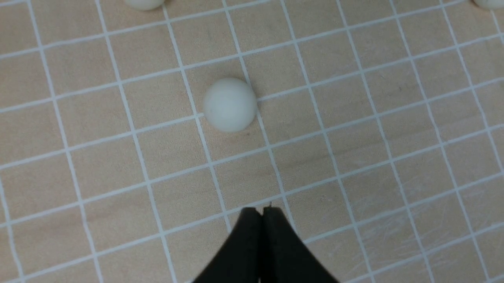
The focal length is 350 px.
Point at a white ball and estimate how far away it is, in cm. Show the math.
Pixel: (230, 104)
Opposite edges: (203, 105), (257, 105)
Apparent span = 257 − 203 = 54 px
Actual span ≈ 3.8 cm
Distance from the camera = focal length × actual span / apparent span = 350 × 3.8 / 54 = 24.6 cm
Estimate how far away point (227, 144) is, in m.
0.28
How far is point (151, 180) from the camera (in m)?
0.26
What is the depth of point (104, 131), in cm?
26.4
